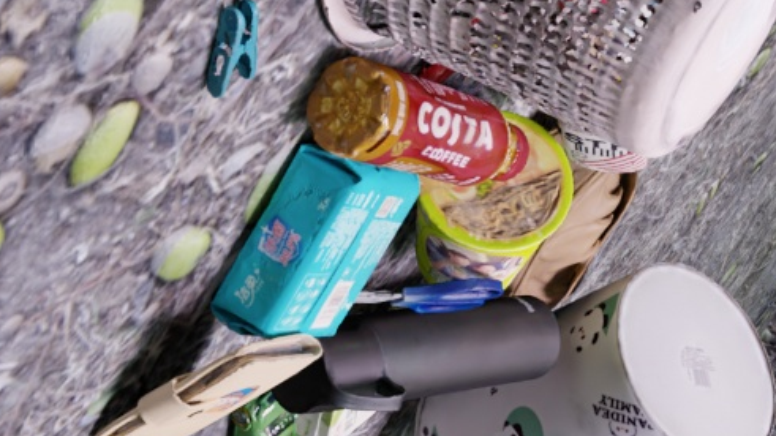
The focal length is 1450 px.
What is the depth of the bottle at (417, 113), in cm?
87.9
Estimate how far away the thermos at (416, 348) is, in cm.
104.9
